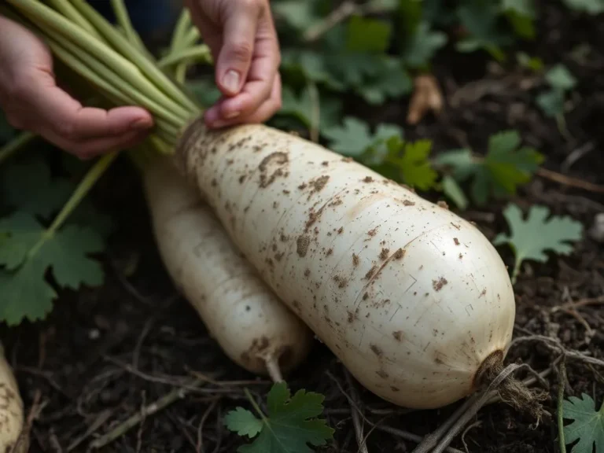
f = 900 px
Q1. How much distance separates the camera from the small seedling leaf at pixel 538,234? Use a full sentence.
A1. Seen from the camera, the small seedling leaf at pixel 538,234 lies at a depth of 59.2 cm.

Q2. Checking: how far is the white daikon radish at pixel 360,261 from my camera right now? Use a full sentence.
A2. Relative to the camera, the white daikon radish at pixel 360,261 sits at a depth of 49.2 cm.

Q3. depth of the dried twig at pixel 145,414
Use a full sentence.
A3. The distance from the camera to the dried twig at pixel 145,414 is 55.5 cm.

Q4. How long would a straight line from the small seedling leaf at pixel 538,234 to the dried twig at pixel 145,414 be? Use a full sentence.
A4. The distance separating the small seedling leaf at pixel 538,234 and the dried twig at pixel 145,414 is roughly 27.9 cm.

